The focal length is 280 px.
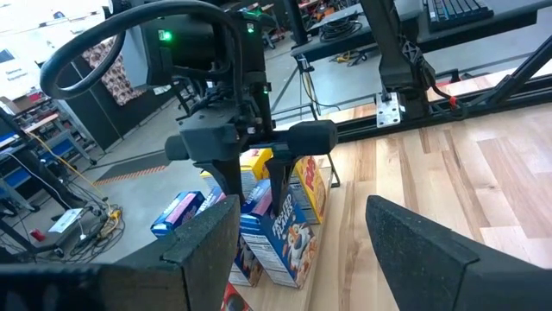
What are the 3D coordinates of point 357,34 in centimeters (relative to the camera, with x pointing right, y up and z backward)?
(27.1, 42.4, -95.1)

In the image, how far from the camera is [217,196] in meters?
0.357

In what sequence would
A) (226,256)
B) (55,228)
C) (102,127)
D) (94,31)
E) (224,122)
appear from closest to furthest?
(226,256), (94,31), (224,122), (55,228), (102,127)

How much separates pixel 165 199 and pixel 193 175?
0.363m

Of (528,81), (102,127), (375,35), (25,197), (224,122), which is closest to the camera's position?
(224,122)

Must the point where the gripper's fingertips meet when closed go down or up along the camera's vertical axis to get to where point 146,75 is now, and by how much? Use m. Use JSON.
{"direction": "up", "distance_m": 0.082}

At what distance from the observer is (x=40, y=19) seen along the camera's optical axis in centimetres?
439.0

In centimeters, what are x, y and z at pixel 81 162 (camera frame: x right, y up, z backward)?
(-328.4, -7.8, -461.4)

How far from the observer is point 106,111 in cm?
494.6

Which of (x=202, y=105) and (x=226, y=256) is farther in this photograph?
(x=202, y=105)

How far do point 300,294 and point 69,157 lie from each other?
5420mm

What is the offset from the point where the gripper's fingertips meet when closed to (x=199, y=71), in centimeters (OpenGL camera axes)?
(-7.8, 9.4, -13.1)

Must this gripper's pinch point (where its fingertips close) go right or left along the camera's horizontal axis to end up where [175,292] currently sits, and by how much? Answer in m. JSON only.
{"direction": "left", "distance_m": 0.031}

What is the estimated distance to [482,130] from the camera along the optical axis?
514 millimetres

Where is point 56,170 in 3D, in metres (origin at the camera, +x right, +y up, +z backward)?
(-2.404, -0.135, -2.992)

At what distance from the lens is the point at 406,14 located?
884mm

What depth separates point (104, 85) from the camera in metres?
4.908

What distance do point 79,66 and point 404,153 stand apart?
18.514 ft

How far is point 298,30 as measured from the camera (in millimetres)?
1054

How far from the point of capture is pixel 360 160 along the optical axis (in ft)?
1.924

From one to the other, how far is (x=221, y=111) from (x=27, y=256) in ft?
10.614

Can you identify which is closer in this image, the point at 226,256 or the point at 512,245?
the point at 226,256

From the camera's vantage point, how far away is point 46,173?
2.653 meters

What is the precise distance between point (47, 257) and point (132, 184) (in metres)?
1.059

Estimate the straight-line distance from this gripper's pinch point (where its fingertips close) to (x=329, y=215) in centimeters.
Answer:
39.9

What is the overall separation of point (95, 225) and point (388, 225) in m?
3.281

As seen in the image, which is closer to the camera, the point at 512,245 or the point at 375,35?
the point at 512,245
